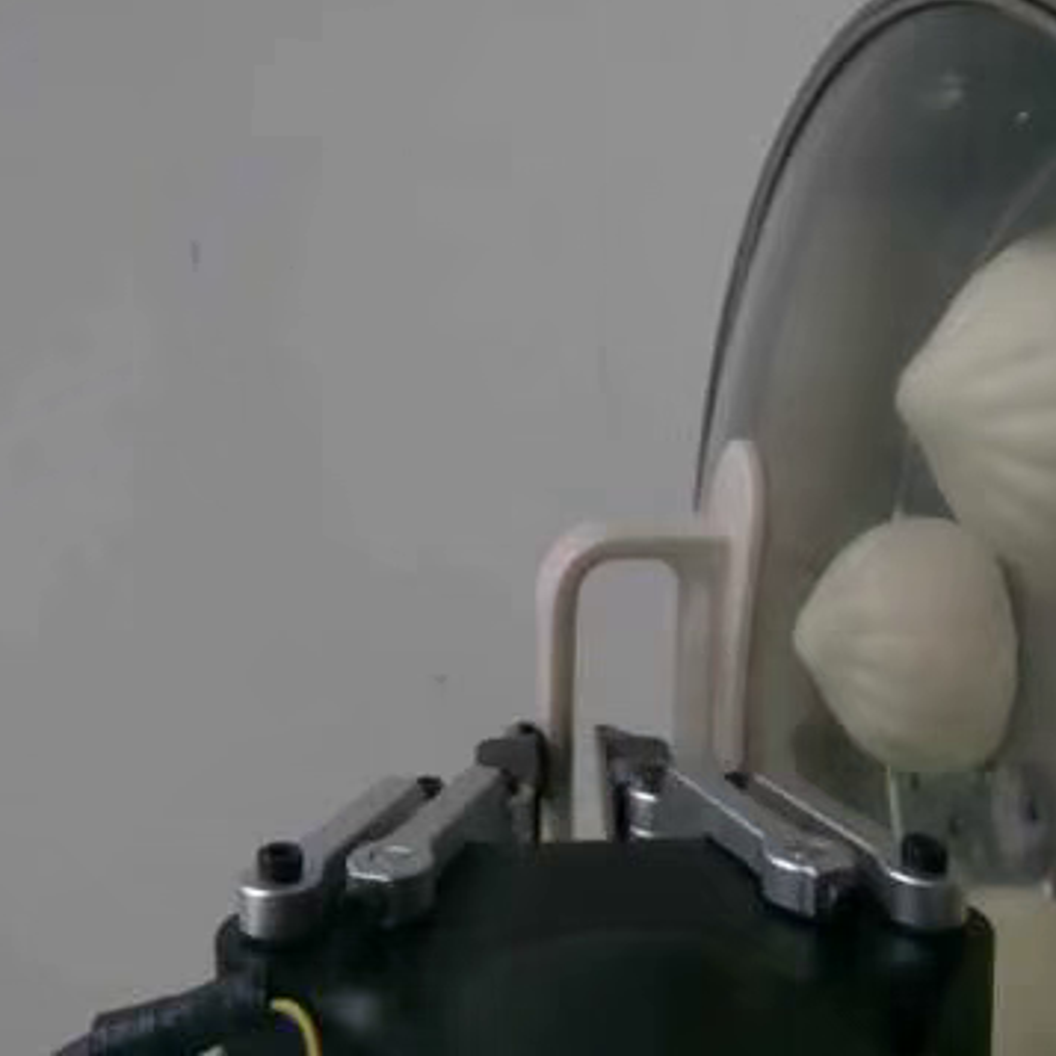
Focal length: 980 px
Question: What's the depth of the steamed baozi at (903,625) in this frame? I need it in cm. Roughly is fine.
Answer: About 27 cm.

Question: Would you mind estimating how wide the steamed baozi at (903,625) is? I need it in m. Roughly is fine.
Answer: My estimate is 0.06 m.

